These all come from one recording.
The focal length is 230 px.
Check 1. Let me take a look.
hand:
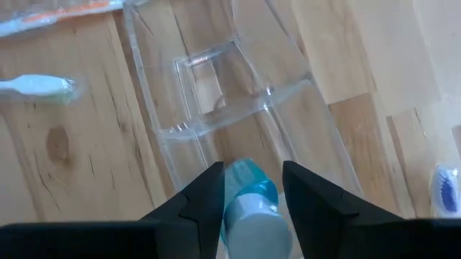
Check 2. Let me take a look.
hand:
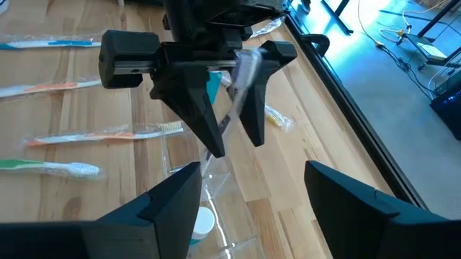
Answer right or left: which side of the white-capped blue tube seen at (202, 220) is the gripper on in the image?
right
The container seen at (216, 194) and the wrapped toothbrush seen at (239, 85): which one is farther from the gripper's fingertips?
the container
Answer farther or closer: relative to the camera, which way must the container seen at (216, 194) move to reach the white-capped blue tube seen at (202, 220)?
closer
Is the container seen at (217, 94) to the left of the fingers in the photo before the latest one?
yes
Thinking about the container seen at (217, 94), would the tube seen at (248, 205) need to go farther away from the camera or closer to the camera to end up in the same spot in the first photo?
farther
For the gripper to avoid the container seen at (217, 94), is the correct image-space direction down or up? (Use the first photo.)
down
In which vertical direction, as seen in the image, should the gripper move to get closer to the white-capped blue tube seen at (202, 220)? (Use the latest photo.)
down
